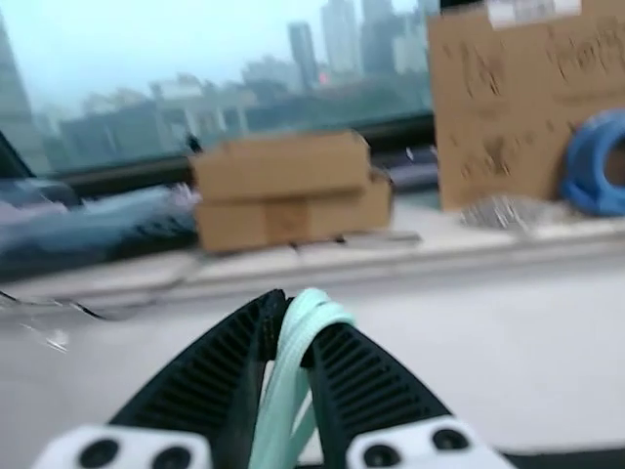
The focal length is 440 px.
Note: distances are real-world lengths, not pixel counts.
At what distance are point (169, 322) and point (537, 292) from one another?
0.403 meters

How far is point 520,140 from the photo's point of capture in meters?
0.480

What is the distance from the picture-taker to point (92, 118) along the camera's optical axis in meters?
0.747

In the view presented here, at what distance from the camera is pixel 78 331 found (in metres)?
0.513

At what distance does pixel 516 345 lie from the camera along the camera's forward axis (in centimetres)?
49.0

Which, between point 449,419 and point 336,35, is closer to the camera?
point 449,419

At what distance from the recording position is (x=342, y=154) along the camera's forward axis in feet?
1.368

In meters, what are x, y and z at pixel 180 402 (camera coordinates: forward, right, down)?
(0.089, -0.026, 0.035)

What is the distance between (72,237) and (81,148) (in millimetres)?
293

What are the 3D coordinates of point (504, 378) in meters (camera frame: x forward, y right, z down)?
(0.501, 0.219, 0.170)

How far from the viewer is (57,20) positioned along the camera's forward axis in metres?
0.705

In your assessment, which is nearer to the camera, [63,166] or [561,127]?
[561,127]

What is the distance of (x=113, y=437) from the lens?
75mm

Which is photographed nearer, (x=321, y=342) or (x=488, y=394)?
(x=321, y=342)

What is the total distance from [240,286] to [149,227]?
6.12 inches

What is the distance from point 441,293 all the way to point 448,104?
0.204m

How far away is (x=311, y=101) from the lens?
2.418 ft
